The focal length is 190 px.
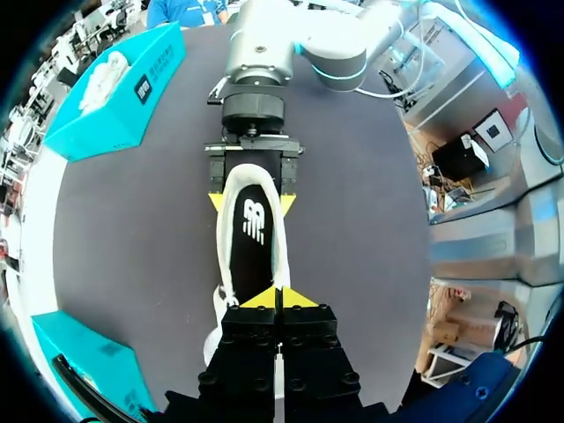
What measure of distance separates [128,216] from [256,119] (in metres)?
0.285

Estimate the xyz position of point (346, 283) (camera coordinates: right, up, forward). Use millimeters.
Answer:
(113, -114, 288)

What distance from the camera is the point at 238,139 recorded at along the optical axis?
0.758 feet

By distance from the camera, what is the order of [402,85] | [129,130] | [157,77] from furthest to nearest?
[402,85], [157,77], [129,130]

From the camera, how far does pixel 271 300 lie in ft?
0.311

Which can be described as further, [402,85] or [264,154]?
[402,85]

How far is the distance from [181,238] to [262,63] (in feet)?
0.920

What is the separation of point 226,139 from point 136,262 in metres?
0.254

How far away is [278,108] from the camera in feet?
0.532

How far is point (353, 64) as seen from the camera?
7.85 inches

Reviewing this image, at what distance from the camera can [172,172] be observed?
0.284 meters

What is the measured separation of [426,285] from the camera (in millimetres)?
309

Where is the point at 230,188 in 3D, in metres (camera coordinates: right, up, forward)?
(-0.055, 0.031, 0.201)

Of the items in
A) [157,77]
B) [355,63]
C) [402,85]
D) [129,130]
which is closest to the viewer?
[355,63]

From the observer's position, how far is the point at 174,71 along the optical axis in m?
0.332

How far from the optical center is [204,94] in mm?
327

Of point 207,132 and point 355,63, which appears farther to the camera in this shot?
point 207,132

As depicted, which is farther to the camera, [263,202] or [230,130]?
[263,202]

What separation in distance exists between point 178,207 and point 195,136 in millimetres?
140

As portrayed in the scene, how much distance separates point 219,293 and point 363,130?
42.8cm

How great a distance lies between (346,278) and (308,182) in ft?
0.576

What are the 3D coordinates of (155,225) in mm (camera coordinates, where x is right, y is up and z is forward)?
(-209, -15, 263)

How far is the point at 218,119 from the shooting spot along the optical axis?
317 mm
